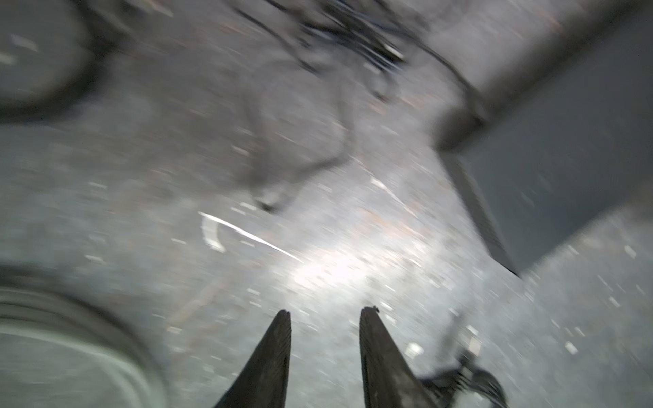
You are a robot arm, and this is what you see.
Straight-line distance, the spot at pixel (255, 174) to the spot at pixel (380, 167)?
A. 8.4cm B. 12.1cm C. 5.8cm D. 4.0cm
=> A
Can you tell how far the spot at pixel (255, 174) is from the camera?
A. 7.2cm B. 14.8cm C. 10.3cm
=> B
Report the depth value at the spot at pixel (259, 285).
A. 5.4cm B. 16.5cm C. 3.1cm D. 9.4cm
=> B
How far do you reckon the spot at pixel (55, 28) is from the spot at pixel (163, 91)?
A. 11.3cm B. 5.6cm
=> B
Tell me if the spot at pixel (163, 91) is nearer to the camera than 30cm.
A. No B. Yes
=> B
